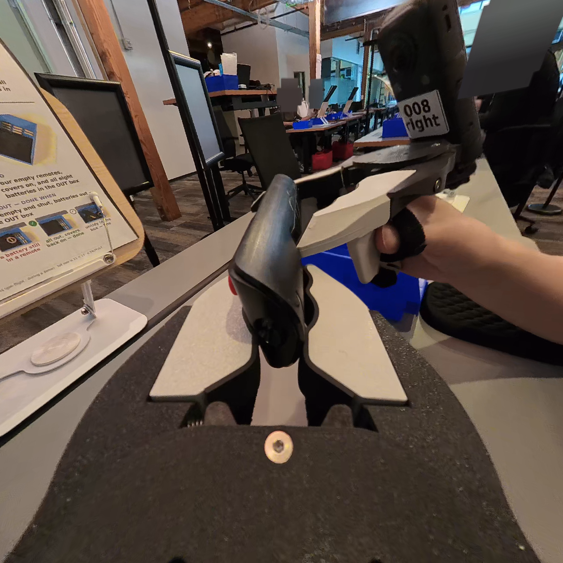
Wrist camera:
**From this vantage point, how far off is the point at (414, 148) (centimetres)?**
17.7 cm

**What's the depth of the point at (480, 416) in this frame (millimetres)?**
248 mm

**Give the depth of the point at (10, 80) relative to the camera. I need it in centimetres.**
26.9 cm

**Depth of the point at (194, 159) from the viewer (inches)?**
71.2 in

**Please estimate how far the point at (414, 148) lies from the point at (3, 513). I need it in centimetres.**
47.7 cm

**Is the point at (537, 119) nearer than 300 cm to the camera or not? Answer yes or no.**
Yes

